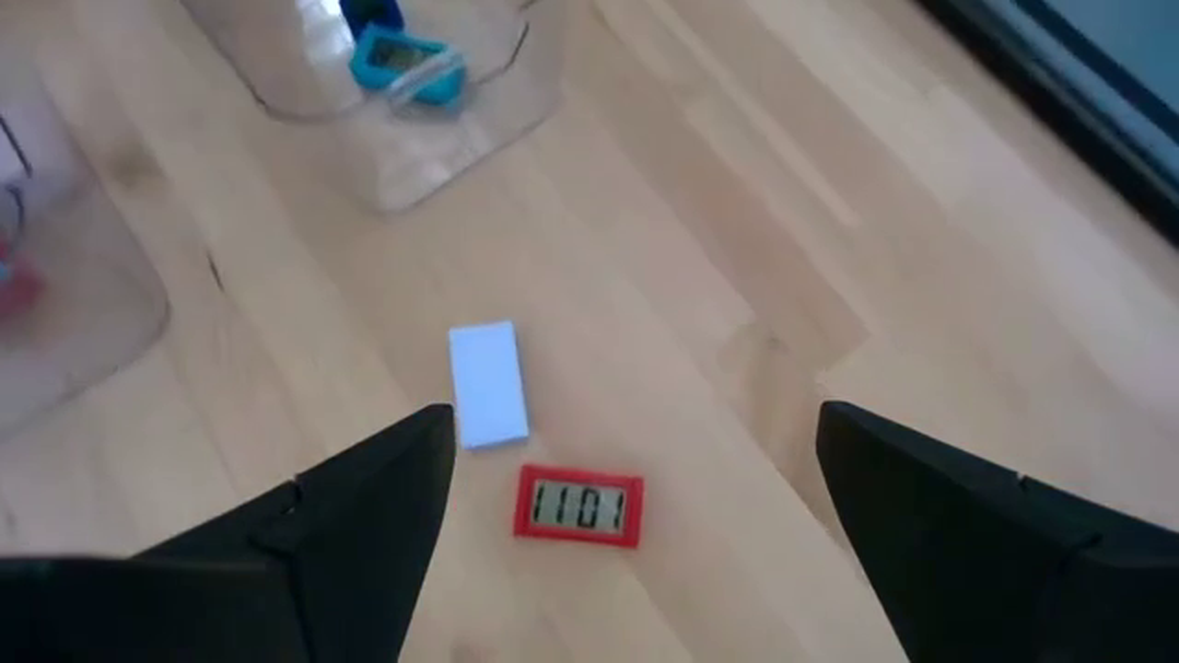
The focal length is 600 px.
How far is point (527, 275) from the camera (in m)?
0.34
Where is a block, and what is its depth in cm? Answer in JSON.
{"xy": [485, 360], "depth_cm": 31.4}
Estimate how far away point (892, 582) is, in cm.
8.6
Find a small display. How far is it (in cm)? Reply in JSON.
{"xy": [579, 505], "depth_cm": 29.8}
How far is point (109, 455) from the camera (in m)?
0.31
